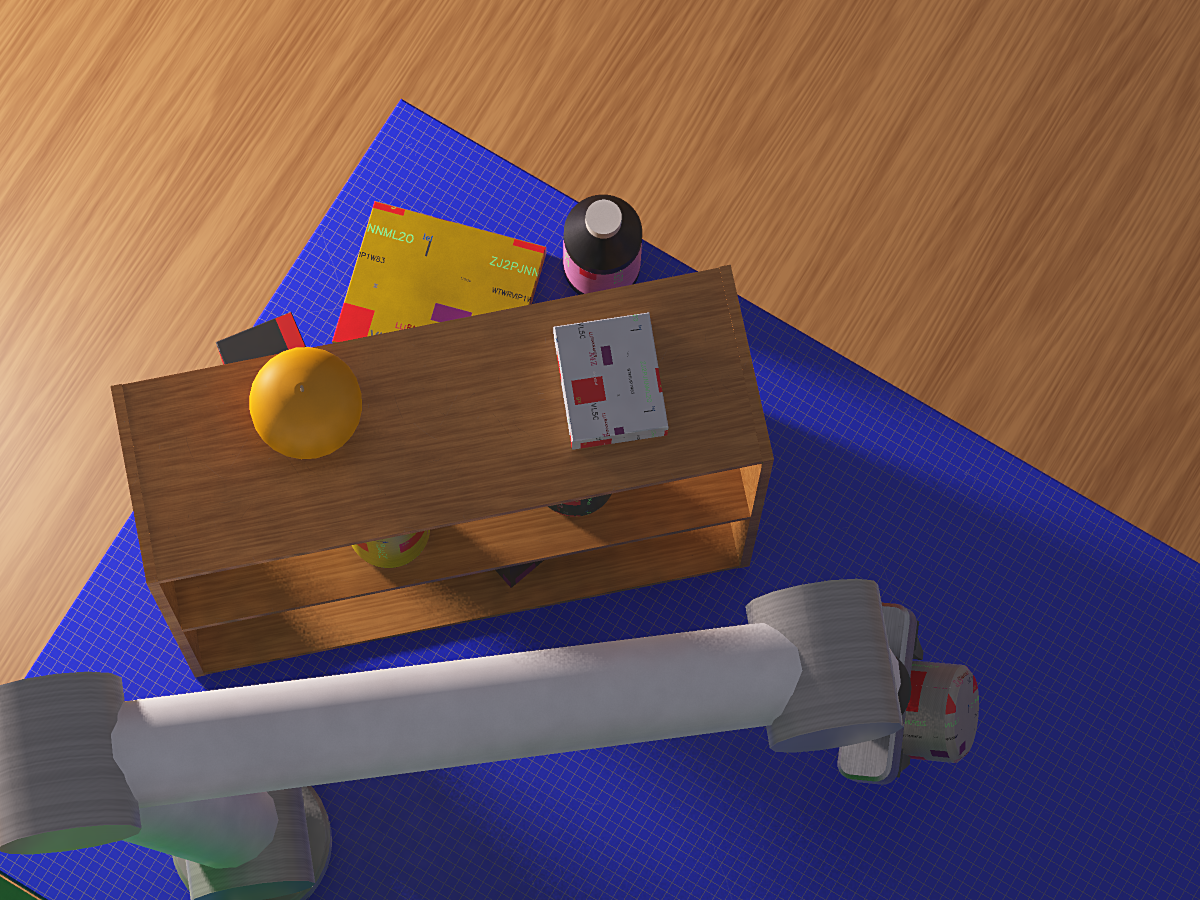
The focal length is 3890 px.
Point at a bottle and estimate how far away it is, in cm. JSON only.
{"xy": [602, 244], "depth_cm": 325.7}
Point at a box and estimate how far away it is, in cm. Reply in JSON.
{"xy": [433, 273], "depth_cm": 335.4}
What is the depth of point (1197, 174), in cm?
418.7
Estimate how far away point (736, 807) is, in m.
3.270
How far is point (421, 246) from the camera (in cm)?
336.0
